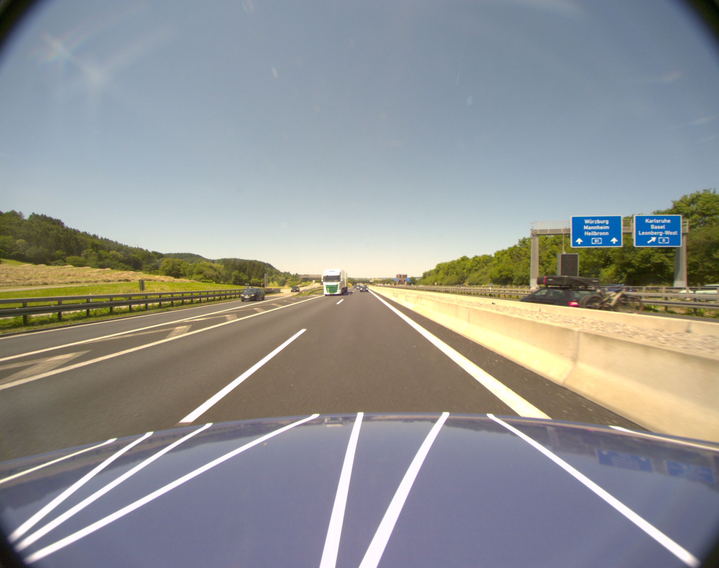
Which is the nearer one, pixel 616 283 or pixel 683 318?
pixel 683 318

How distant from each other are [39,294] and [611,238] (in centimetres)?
6392

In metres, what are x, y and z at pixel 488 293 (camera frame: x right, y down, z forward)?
(18.71, 1.02, 36.99)

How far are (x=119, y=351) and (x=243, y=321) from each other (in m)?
5.55

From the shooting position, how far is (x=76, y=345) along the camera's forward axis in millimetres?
7938

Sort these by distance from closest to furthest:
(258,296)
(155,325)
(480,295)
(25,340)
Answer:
1. (25,340)
2. (155,325)
3. (258,296)
4. (480,295)

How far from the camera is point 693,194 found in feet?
112

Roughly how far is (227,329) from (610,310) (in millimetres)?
13508

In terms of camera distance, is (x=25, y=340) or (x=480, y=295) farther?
(x=480, y=295)

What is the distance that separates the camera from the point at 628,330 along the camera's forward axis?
5.17 m

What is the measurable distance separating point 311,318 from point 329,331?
3708 mm

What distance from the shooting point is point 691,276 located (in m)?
30.1

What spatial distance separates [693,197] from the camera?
3280 cm

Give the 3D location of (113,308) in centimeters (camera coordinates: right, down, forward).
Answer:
(-1452, 129, 1483)

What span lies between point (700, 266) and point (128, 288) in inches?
2956

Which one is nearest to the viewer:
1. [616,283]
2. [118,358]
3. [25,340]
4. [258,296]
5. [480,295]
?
[118,358]

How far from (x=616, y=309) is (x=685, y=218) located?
141ft

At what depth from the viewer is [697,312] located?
255 inches

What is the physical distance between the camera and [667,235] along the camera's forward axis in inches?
1103

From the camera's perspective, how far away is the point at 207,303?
23756 millimetres

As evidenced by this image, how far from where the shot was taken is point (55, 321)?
12.3 meters

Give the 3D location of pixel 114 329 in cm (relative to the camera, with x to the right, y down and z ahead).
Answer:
(-1075, 186, 1102)

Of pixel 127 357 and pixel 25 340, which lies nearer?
pixel 127 357
